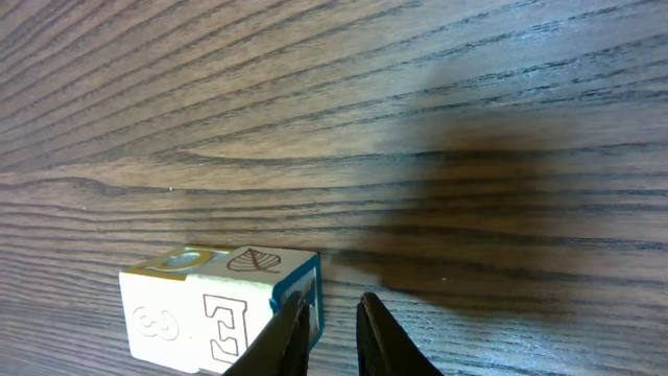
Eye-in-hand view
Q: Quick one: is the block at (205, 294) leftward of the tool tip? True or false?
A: True.
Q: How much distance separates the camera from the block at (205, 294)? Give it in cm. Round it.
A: Approx. 10 cm.
